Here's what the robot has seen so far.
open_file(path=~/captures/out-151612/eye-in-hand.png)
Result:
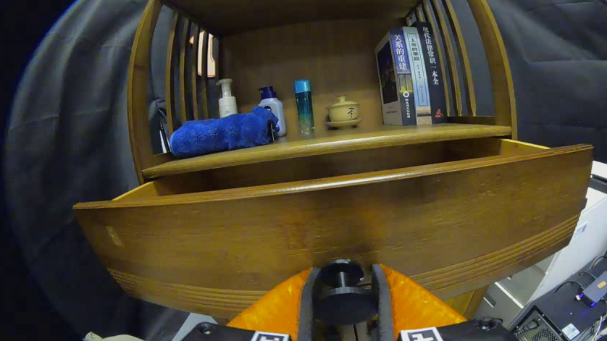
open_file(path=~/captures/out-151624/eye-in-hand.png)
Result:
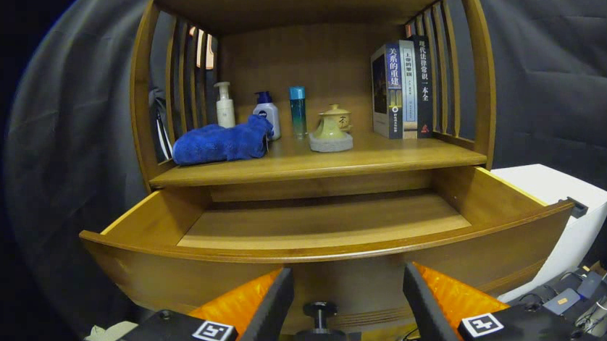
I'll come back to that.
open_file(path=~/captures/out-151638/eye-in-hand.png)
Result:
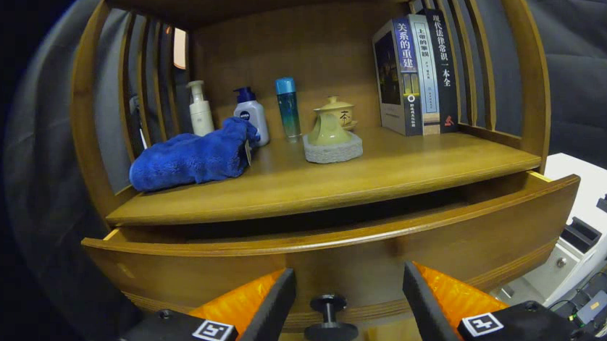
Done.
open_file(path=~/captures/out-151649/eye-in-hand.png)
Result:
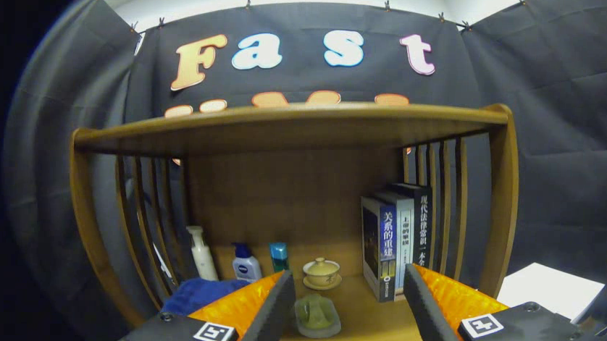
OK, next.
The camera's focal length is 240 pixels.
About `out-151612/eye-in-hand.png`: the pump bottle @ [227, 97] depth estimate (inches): 22.2
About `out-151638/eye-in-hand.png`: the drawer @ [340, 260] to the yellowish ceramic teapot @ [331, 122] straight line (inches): 9.1
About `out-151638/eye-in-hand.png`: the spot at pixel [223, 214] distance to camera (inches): 8.3
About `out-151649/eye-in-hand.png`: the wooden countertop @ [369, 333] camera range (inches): 12.2
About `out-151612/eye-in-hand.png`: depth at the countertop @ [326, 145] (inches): 10.7
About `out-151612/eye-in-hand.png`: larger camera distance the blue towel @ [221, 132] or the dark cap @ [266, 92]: dark cap
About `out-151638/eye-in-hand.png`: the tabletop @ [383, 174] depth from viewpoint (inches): 9.0
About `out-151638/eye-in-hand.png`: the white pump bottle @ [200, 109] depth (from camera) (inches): 18.4
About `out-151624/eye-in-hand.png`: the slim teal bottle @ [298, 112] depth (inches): 23.0
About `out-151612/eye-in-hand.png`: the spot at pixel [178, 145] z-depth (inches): 14.0
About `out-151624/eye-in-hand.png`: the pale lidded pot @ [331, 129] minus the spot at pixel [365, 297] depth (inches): 10.7
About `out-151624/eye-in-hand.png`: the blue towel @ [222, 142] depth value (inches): 15.3
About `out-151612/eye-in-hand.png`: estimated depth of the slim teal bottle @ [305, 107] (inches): 21.9
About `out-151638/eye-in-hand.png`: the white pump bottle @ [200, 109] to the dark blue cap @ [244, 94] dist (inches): 4.1
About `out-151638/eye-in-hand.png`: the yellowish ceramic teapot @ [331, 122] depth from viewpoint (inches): 12.6
